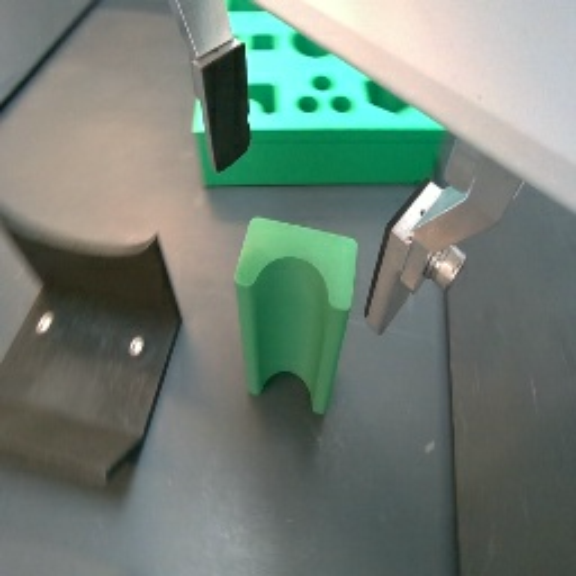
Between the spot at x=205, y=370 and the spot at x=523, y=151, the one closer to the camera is the spot at x=523, y=151.
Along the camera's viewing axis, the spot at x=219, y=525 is 0.22 m out.
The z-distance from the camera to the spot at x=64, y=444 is 0.21 m.
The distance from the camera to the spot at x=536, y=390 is 0.21 m.
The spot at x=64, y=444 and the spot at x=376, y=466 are 0.20 m apart.
